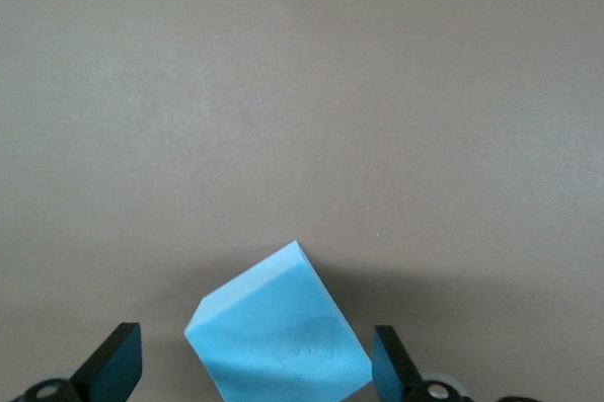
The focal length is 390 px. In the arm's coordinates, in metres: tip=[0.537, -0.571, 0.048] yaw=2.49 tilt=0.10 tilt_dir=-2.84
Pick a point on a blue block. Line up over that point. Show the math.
Blue block: pixel (280, 342)
Spot straight below the gripper: (258, 331)
Offset right in the image ≈ 0.008 m
Offset up in the image ≈ -0.001 m
Image right, in the arm's axes = (cos(yaw), sin(yaw)) = (cos(2.49), sin(2.49)) = (-0.795, 0.606)
Image up, in the arm's axes = (-sin(yaw), cos(yaw)) = (-0.606, -0.795)
Move = offset right · image right + offset up · image up = 0.008 · (-0.795, 0.606) + (-0.001) · (-0.606, -0.795) = (-0.006, 0.006) m
Goal = tip + move = (0.537, -0.571) + (-0.006, 0.006) = (0.531, -0.565) m
Length of the move = √((-0.006)² + 0.006²) = 0.008 m
Lined up before moving (within 0.02 m)? 0.008 < 0.02, so yes
